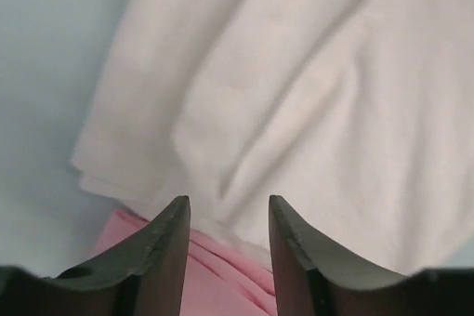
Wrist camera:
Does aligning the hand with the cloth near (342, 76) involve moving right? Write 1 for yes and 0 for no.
1
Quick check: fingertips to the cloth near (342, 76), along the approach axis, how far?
5.9 centimetres
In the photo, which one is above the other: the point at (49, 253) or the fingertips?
the fingertips
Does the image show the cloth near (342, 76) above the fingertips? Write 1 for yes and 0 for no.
1
